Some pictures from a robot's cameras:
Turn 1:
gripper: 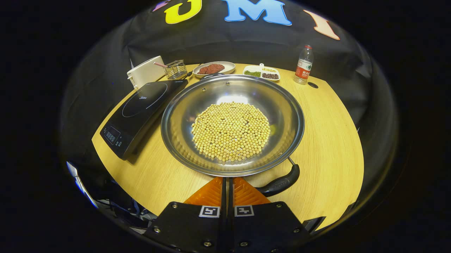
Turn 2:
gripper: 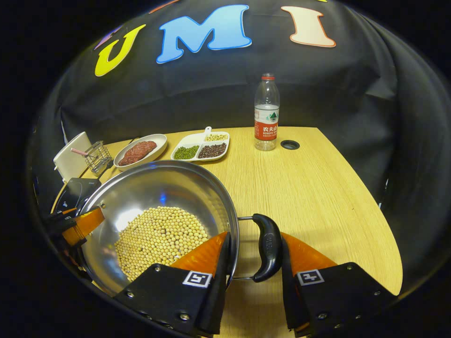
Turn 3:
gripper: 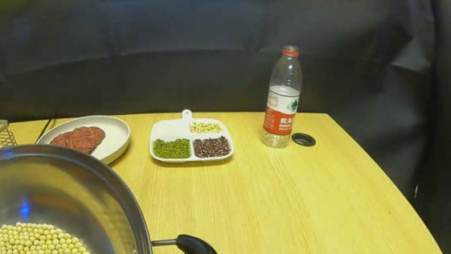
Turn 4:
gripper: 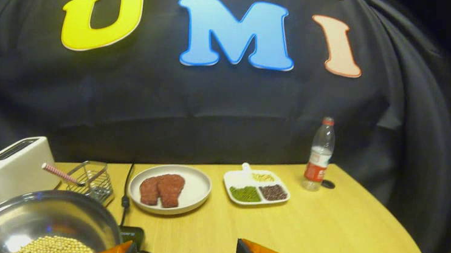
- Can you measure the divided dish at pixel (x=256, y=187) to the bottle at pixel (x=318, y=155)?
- About 19.5 cm apart.
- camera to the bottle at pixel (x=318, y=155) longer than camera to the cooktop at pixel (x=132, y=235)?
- Yes
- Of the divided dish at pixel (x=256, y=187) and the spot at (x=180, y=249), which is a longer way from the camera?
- It's the divided dish at pixel (x=256, y=187).
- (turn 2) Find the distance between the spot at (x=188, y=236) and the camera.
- 20.0 cm from the camera.
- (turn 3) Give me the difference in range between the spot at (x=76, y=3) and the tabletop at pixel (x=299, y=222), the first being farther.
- Just about 12.9 cm.
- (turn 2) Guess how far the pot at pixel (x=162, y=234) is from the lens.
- About 20.6 cm from the camera.
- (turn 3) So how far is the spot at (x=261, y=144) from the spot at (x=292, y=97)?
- I'd say 12.8 cm.
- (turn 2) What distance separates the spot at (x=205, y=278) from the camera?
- I'd estimate 6.2 cm.
